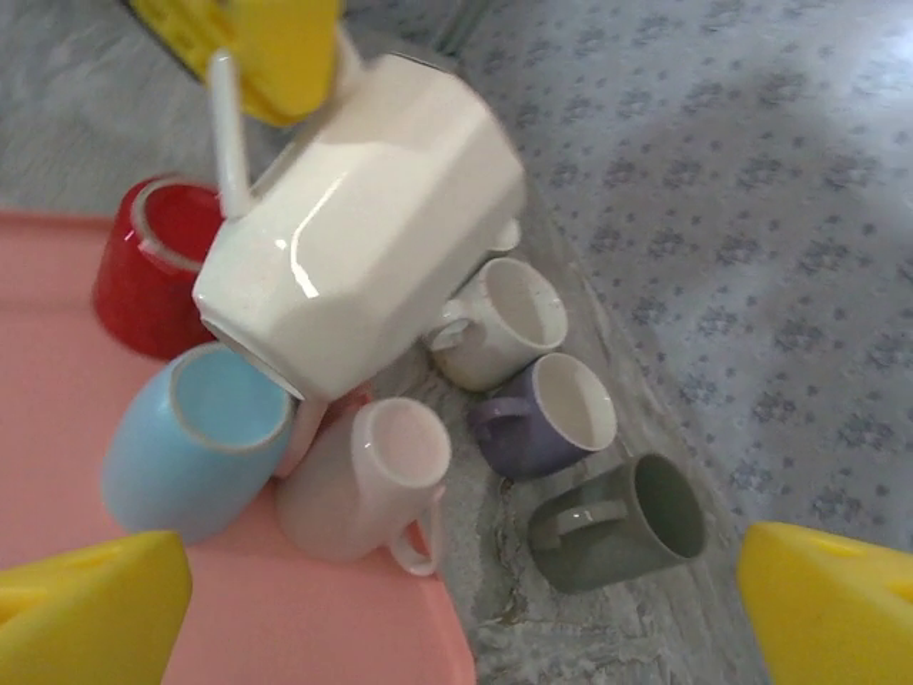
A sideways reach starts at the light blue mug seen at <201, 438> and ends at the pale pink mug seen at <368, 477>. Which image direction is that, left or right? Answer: right
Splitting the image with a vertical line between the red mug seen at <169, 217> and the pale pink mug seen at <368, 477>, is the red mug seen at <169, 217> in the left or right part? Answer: left
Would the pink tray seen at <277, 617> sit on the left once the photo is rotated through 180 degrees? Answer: no
